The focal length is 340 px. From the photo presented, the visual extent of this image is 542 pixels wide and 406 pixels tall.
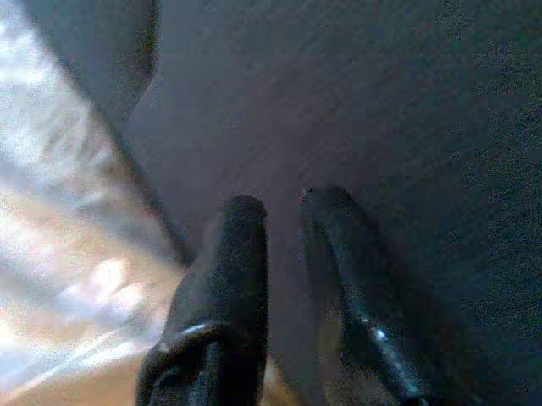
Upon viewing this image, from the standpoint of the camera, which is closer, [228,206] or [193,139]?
[228,206]

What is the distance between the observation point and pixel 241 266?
6.2 cm

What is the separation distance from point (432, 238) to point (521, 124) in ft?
0.114

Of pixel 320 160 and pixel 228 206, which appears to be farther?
pixel 320 160

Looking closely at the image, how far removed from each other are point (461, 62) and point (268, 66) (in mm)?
61

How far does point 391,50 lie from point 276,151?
0.057m

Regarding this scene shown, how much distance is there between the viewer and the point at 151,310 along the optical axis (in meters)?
0.193

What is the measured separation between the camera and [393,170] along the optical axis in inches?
3.68

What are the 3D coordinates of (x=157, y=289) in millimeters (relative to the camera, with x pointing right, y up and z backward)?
(-67, -54, -205)

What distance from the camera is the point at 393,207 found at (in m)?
0.097

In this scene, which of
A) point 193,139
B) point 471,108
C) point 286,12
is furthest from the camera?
point 193,139

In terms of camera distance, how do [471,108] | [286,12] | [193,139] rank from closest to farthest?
[471,108] → [286,12] → [193,139]

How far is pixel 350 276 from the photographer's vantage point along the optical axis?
6.1cm

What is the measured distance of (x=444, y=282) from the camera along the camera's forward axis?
0.096 m

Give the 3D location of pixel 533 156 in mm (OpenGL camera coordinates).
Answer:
(57, 9, -72)

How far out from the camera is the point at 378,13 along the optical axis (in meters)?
0.083

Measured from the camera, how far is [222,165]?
0.566 ft

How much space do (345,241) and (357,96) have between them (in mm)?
45

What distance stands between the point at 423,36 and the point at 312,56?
3.2 cm

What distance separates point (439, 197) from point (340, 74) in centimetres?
4.3

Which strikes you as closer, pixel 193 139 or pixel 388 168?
pixel 388 168

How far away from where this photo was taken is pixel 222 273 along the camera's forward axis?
0.060 m

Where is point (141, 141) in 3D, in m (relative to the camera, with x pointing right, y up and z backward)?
(-0.096, 0.044, -0.259)
